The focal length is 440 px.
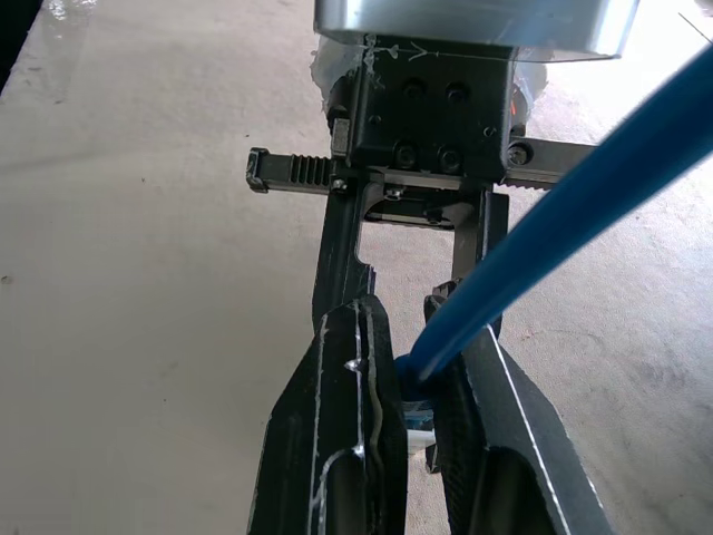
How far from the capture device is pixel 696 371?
148 millimetres

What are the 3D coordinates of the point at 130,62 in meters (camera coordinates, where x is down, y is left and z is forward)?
(-0.103, 0.111, 0.220)

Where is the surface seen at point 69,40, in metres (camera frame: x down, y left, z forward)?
(-0.120, 0.149, 0.230)

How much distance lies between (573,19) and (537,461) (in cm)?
6.5

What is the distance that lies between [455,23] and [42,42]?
0.254m

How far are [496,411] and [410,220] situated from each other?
0.077 metres

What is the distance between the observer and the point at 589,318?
157 millimetres

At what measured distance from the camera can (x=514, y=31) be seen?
0.069 meters

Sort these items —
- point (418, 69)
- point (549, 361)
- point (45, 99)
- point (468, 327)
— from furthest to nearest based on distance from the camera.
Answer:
point (45, 99), point (549, 361), point (418, 69), point (468, 327)

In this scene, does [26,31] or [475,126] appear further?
[26,31]

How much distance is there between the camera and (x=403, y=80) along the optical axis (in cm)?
9.6

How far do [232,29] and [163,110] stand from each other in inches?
2.71

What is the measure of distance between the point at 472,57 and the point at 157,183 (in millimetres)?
134

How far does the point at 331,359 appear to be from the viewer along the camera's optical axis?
7.0 centimetres

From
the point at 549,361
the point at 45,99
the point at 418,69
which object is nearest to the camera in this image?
the point at 418,69

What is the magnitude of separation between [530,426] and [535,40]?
0.059 metres

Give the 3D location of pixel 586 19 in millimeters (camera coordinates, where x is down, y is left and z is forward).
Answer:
(-38, -36, 67)

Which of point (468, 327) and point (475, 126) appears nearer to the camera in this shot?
point (468, 327)

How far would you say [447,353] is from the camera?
6.8 centimetres

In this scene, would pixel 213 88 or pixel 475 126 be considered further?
pixel 213 88

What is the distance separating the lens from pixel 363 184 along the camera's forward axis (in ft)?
0.360

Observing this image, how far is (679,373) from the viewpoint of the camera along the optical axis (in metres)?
0.147

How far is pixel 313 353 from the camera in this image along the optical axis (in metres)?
0.073
